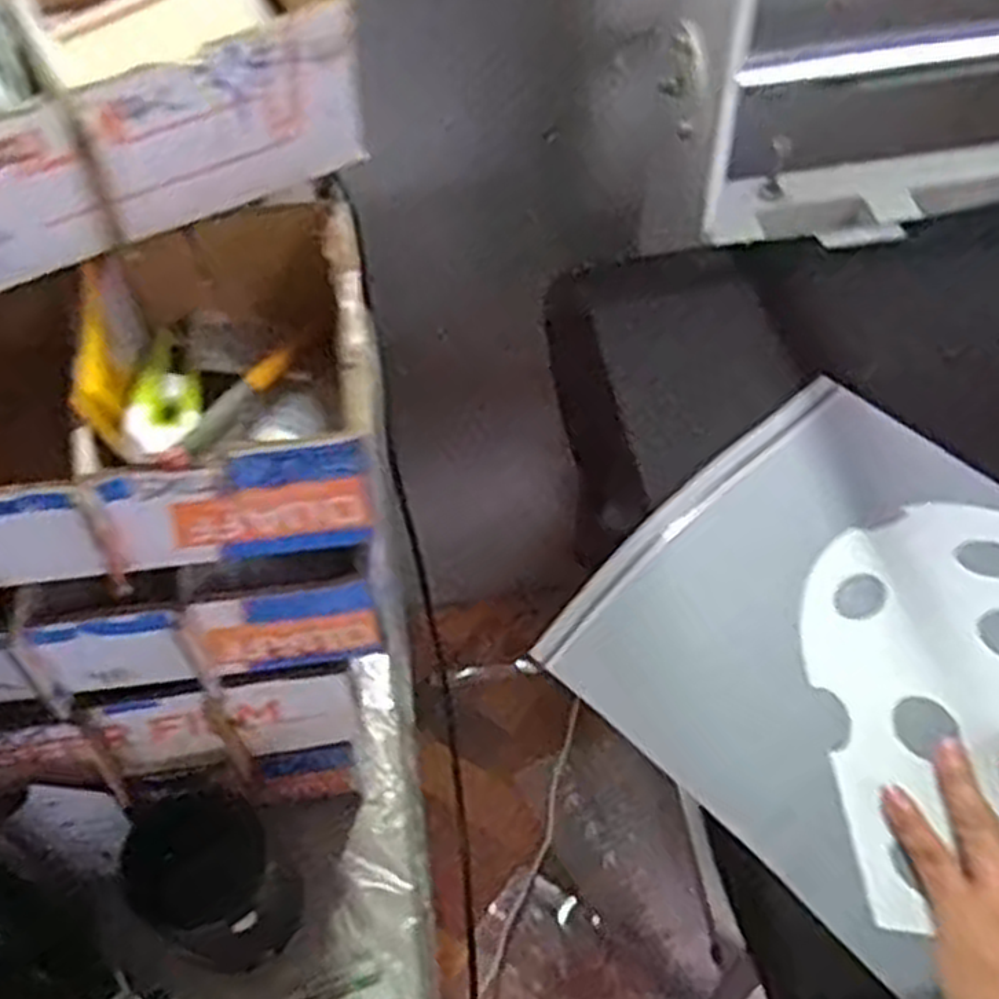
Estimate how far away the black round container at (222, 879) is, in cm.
63.5
